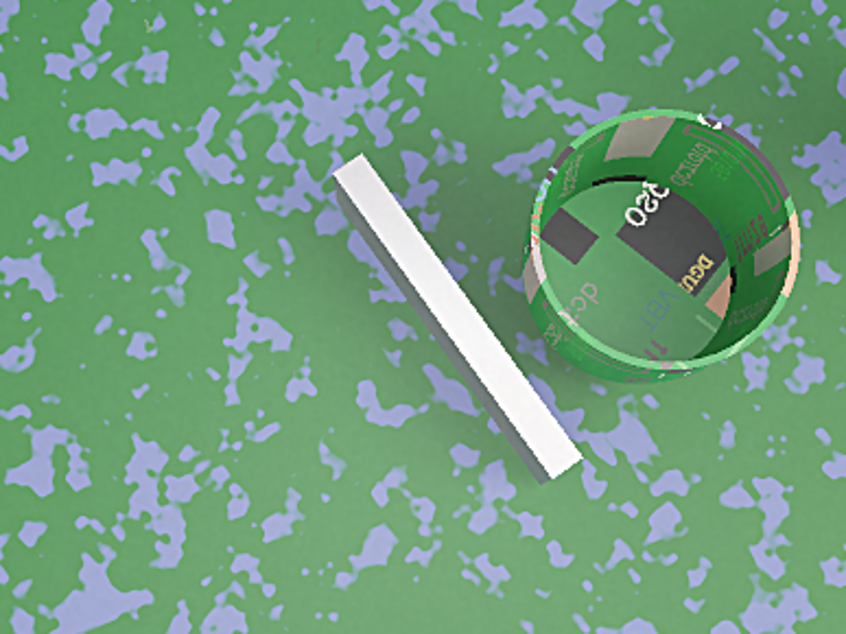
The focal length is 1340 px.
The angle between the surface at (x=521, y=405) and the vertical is 89°.
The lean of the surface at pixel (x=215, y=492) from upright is 90°.
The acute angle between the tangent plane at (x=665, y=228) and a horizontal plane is 0°.
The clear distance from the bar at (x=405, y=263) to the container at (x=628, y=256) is 1 centimeter.
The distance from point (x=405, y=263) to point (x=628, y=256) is 6 centimeters.
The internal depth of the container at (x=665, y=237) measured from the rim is 4 centimeters.
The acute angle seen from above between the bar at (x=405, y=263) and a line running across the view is 55°.
